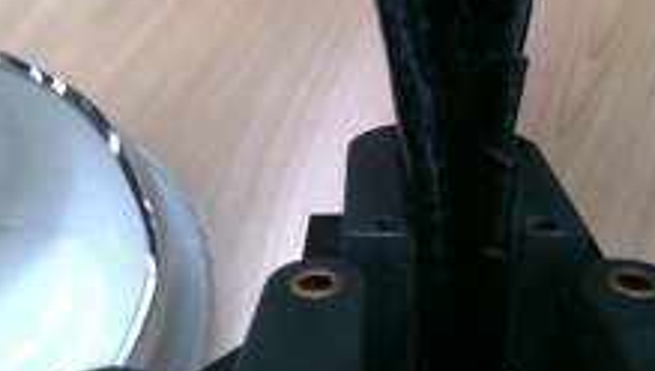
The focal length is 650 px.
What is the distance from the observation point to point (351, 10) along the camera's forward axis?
32.3 centimetres

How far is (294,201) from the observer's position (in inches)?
11.18

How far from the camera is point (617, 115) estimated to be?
0.989 feet

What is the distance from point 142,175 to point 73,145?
1.80 inches

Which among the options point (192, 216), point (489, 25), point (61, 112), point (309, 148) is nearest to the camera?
point (489, 25)

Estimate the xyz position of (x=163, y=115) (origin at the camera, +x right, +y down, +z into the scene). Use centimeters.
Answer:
(-7.4, -3.2, 29.9)

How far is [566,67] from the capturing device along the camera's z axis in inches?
12.29

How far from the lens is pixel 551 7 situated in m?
0.326

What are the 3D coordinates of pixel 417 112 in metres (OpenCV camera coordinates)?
(0.012, -0.010, 0.083)

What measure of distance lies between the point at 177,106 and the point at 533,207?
24.2 cm

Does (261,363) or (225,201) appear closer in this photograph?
(261,363)

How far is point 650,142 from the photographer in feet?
0.971

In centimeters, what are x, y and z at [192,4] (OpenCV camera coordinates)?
(-6.7, -9.0, 32.3)

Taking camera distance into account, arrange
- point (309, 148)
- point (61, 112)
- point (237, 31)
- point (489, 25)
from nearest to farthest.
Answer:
point (489, 25) < point (61, 112) < point (309, 148) < point (237, 31)

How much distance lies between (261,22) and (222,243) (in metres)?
0.114

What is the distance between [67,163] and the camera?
9.66 inches

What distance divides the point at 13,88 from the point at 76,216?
0.064 metres

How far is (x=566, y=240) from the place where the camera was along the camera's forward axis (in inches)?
3.01

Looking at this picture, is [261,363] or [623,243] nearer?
[261,363]

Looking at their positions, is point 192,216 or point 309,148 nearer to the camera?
point 192,216

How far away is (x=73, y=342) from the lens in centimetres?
24.7

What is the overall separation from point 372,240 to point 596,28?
28.9cm
